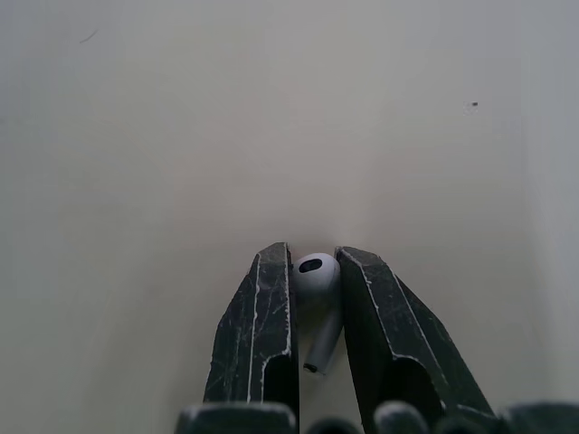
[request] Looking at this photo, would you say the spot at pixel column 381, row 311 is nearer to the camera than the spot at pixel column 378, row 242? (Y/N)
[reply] Y
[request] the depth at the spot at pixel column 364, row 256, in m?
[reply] 0.086 meters
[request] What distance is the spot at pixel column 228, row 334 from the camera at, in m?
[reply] 0.063 meters
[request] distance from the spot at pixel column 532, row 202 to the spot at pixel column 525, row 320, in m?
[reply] 0.035 meters
